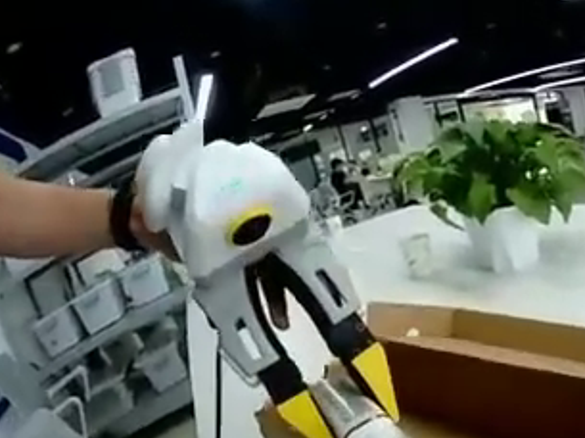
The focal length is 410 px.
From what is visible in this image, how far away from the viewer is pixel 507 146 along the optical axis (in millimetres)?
640

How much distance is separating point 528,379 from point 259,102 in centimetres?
576.6

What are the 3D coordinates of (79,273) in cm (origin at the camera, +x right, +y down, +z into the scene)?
(-203.1, 34.3, 345.2)

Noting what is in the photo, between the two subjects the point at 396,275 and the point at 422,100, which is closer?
the point at 396,275

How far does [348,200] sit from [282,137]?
1.52 m

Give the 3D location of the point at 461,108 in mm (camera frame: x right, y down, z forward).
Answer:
(2435, -1829, 5779)

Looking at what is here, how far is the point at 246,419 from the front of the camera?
49.9cm

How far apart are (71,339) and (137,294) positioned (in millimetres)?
497

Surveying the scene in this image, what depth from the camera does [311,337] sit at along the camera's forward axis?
710 millimetres

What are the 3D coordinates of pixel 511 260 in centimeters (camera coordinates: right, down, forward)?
(41.0, 6.5, 68.7)

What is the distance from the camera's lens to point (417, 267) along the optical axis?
0.83 meters

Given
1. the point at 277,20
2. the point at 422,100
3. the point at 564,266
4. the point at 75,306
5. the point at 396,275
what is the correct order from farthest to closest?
the point at 422,100, the point at 277,20, the point at 75,306, the point at 396,275, the point at 564,266

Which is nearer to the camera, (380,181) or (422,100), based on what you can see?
(380,181)

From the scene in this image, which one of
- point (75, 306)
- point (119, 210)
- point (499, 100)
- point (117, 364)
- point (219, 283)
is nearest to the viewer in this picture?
point (219, 283)

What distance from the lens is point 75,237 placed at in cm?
31.8

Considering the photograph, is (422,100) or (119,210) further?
(422,100)

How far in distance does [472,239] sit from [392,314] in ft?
1.33

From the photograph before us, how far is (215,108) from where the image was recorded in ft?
17.90

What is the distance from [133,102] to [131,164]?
139.2 centimetres

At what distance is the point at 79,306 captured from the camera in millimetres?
2120

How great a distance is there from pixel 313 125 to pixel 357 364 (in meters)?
6.40

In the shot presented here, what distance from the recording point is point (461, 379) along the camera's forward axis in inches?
12.32

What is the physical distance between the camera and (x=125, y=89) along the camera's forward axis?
2.28 m
